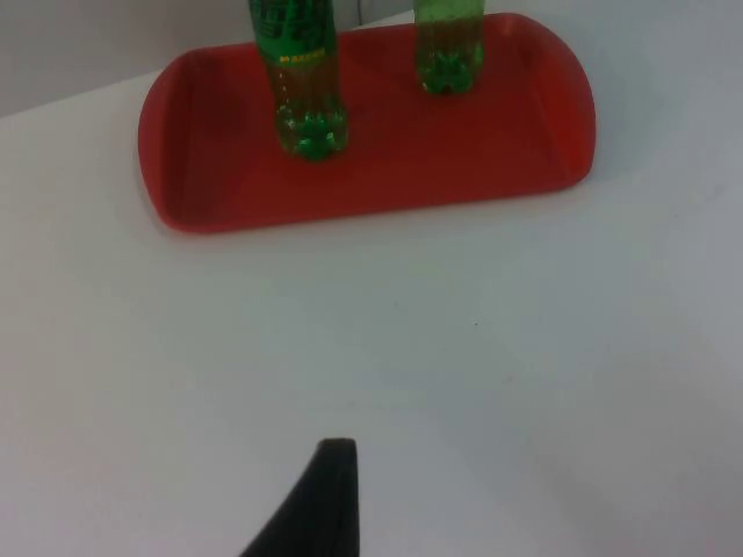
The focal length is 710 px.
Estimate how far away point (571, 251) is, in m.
0.53
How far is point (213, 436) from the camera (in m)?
0.45
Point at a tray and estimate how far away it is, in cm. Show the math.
Position in the image: (383, 152)
Edge pixels: (138, 149), (591, 95)
Span in pixels = sqrt((591 - 138)**2 + (149 - 95)**2) = 456 px
Real span ~ 38.3 cm
Depth = focal length * real span / span in pixels = 710 * 38.3 / 456 = 59.6 cm
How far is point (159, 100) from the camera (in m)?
0.63
